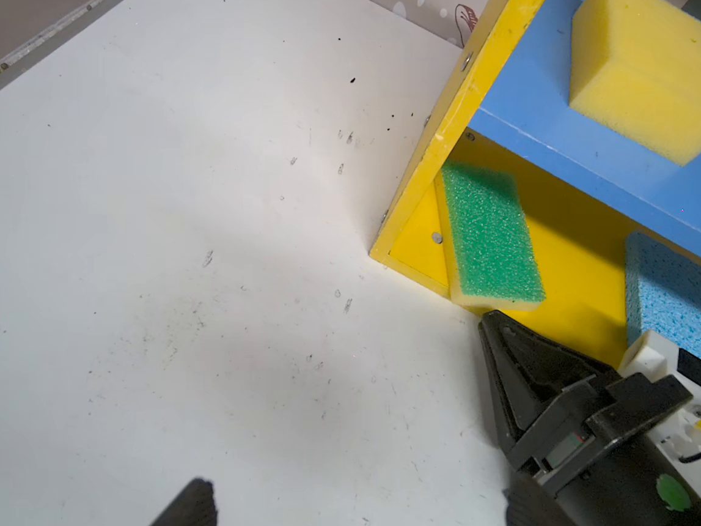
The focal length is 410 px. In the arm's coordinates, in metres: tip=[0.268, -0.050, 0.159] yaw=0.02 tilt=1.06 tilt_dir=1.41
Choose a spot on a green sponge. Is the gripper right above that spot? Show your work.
Green sponge: pixel (493, 274)
Going straight down, the gripper lands at: (273, 518)
Error right in the picture ~ 0.138 m
Error up in the picture ~ 0.141 m
Picture right, in the arm's axes = (cos(yaw), sin(yaw)) = (cos(0.02), sin(0.02)) = (1.000, 0.020)
Picture up, in the arm's axes = (-sin(yaw), cos(yaw)) = (-0.020, 1.000)
Move = error right * picture right + error up * picture up = 0.138 * (1.000, 0.020) + 0.141 * (-0.020, 1.000) = (0.135, 0.144) m
New position = tip + move = (0.268, -0.050) + (0.135, 0.144) = (0.403, 0.094) m
Length of the move = sqrt(0.135**2 + 0.144**2) = 0.197 m
Lined up (within 0.02 m)? 0.197 >= 0.02, so no
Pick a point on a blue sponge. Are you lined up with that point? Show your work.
Blue sponge: pixel (668, 294)
Going straight down, the gripper lands at: (273, 518)
Error right in the picture ~ 0.311 m
Error up in the picture ~ 0.152 m
Picture right, in the arm's axes = (cos(yaw), sin(yaw)) = (cos(0.02), sin(0.02)) = (1.000, 0.020)
Picture up, in the arm's axes = (-sin(yaw), cos(yaw)) = (-0.020, 1.000)
Move = error right * picture right + error up * picture up = 0.311 * (1.000, 0.020) + 0.152 * (-0.020, 1.000) = (0.308, 0.158) m
New position = tip + move = (0.268, -0.050) + (0.308, 0.158) = (0.576, 0.108) m
Length of the move = sqrt(0.308**2 + 0.158**2) = 0.346 m
Lined up (within 0.02 m)? 0.346 >= 0.02, so no
